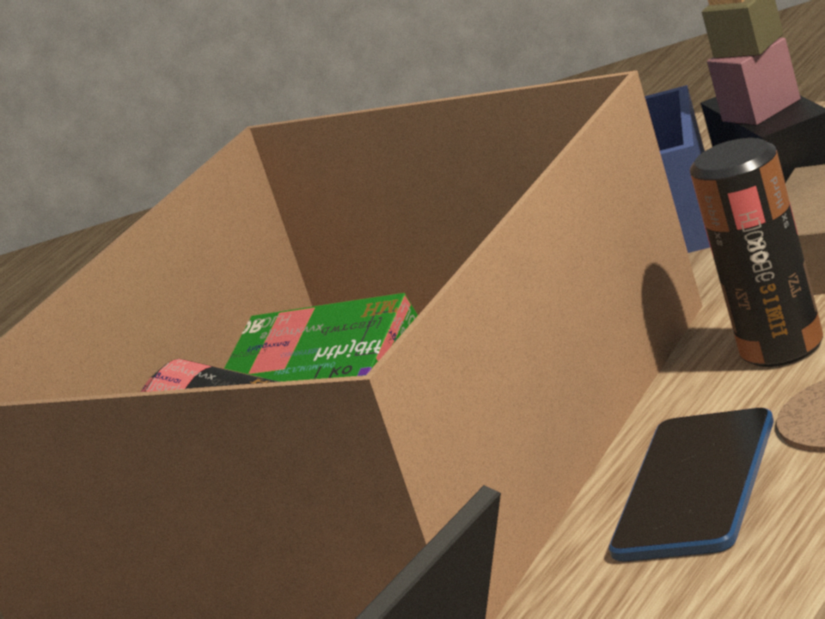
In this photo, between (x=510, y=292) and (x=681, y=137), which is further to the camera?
(x=681, y=137)

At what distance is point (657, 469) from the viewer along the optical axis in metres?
1.269

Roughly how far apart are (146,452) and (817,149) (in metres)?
0.576

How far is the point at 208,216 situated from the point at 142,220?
75 mm

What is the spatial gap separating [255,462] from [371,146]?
41.4 cm

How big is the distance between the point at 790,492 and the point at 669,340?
0.730 feet

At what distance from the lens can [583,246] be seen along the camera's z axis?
52.01 inches

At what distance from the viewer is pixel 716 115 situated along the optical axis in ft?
5.228

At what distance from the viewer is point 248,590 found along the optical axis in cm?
120.2

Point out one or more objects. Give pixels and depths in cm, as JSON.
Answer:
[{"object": "can", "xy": [757, 252], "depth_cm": 132.6}, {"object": "cube", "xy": [742, 27], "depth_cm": 152.0}]

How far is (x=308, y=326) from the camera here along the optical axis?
55.68 inches

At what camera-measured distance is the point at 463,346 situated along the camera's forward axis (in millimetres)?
1183

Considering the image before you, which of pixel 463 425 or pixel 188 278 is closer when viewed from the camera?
pixel 463 425

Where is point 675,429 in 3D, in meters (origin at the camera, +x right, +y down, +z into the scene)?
(0.155, 0.071, 1.308)

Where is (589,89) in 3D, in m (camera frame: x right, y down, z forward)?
(0.114, -0.141, 1.427)

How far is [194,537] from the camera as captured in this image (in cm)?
120.1

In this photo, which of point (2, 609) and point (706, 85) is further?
point (706, 85)

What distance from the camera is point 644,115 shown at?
1.416 m
